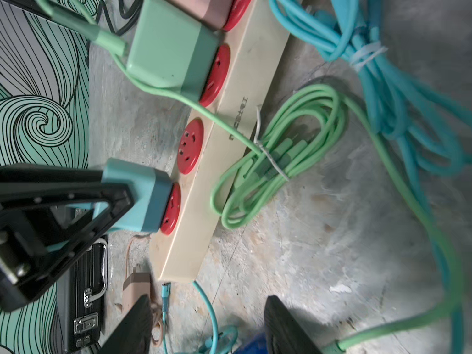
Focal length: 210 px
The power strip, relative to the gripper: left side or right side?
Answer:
Right.
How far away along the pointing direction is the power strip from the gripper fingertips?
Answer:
Roughly 8.1 cm.
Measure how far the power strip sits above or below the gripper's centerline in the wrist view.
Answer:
Up 10.4 cm.
